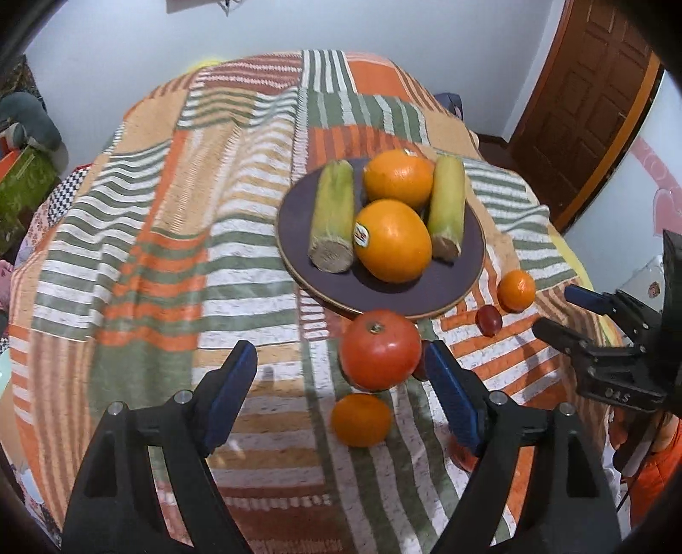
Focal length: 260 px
| the point at [244, 84] distance to camera | 34 centimetres |
| point-to-point distance the point at [475, 124]–the point at [369, 198] | 196 centimetres |
| which nearer the point at [261, 145] vs the point at [351, 88] | the point at [261, 145] |
| which nearer the point at [390, 69] vs the point at [475, 124] | the point at [390, 69] |
| distance from the point at [481, 195] to the point at [351, 88] | 31 centimetres |
| the point at [369, 198] z distance from camera | 24 centimetres |
| distance camera to the point at [481, 195] | 29 centimetres |
